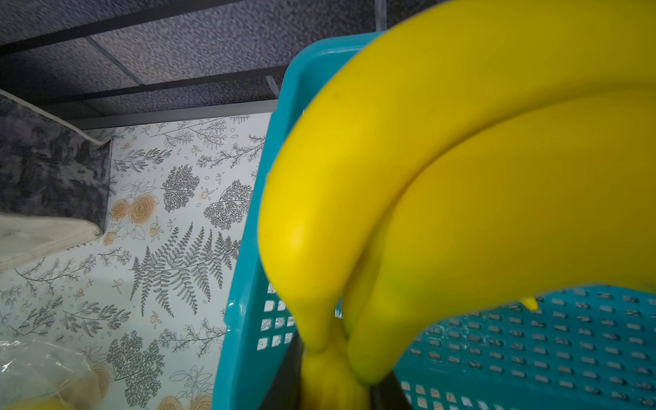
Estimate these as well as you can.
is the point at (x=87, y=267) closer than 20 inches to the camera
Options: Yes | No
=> Yes
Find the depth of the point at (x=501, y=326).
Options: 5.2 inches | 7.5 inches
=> 7.5 inches
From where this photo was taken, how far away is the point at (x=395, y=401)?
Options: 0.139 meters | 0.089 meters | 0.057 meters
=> 0.057 meters
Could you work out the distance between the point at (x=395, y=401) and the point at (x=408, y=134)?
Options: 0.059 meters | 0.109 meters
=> 0.059 meters
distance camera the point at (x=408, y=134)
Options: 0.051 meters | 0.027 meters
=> 0.051 meters
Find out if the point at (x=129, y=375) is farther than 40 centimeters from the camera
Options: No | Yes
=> No
